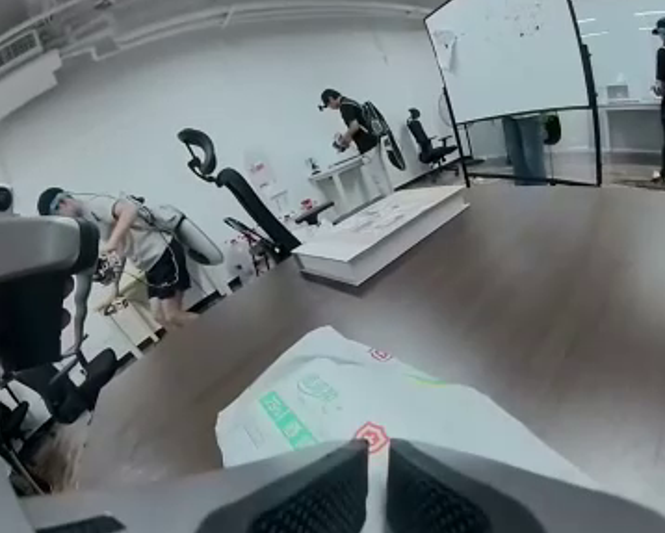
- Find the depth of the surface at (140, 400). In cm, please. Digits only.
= 31.6
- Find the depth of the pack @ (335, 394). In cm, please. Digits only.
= 14.1
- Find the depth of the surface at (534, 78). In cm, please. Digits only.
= 122.7
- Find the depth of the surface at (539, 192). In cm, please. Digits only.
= 39.2
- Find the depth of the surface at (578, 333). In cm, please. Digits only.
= 14.7
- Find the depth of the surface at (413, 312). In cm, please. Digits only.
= 25.0
